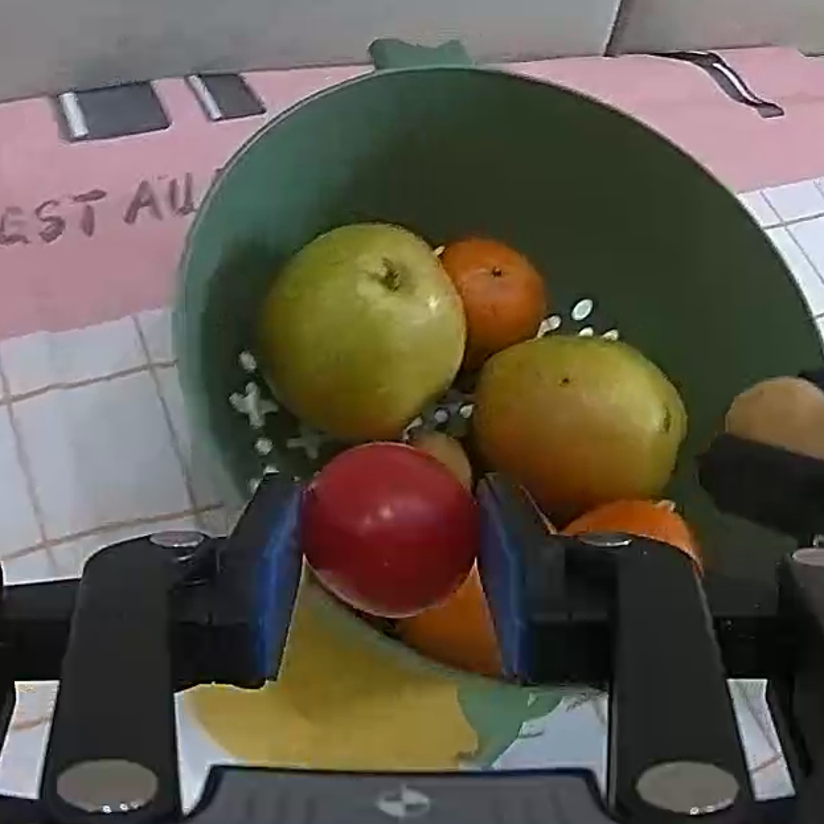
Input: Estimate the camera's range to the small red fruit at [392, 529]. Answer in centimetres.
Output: 13.6 centimetres.
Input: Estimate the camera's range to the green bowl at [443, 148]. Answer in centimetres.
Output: 32.5 centimetres.
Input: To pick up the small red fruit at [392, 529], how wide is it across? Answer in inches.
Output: 1.0 inches.
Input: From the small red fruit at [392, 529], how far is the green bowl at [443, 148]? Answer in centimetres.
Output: 20.4 centimetres.
